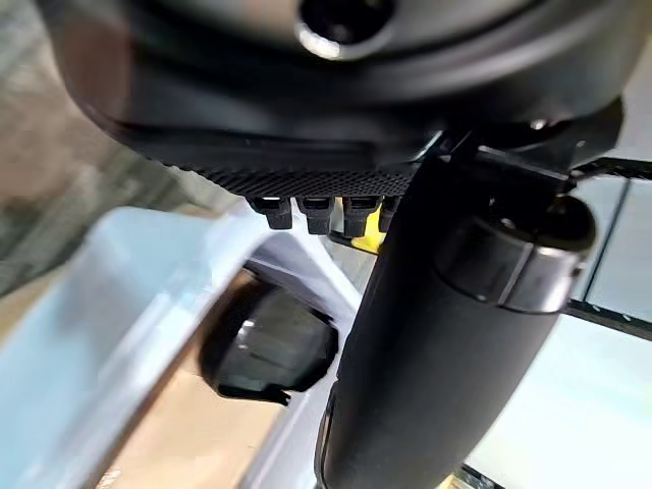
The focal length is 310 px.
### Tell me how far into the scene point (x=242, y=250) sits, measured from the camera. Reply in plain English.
Close to 21.3 cm.

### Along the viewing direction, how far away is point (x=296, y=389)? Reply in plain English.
I'd say 45.1 cm.

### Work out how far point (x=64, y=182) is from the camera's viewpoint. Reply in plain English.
49.9 cm from the camera.

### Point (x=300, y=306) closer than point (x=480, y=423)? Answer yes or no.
no

